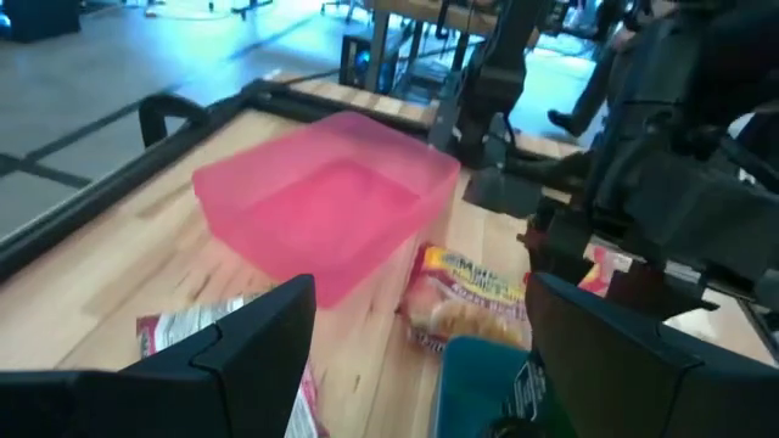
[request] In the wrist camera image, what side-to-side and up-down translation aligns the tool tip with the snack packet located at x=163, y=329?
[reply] Left: 0.176m; down: 0.113m.
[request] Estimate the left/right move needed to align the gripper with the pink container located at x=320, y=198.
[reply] Left: 0.100m.
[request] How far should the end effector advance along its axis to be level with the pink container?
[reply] 0.376m.
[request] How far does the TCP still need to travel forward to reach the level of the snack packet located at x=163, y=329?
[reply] 0.142m.
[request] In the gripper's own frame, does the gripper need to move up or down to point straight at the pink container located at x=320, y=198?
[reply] Down.
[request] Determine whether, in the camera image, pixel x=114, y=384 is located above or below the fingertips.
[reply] Below.
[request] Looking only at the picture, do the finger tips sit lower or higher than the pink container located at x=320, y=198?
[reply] Lower.
